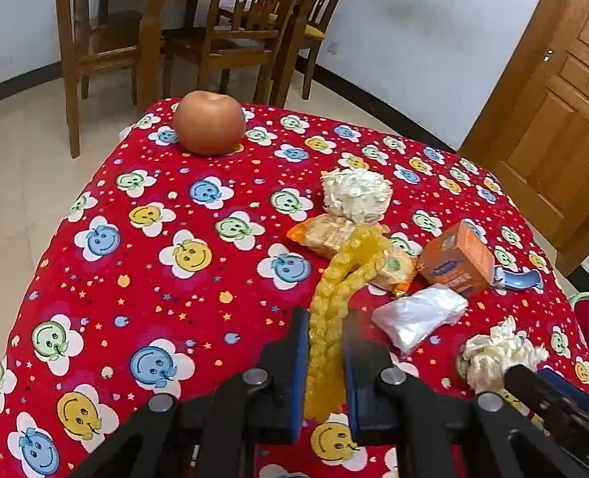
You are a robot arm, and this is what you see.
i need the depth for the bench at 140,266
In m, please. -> 0.201 m
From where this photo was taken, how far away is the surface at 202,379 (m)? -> 0.162 m
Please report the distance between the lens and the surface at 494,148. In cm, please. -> 155.3 cm
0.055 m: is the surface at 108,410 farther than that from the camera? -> Yes
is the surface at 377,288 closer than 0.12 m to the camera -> No
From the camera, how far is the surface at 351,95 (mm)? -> 1935 mm
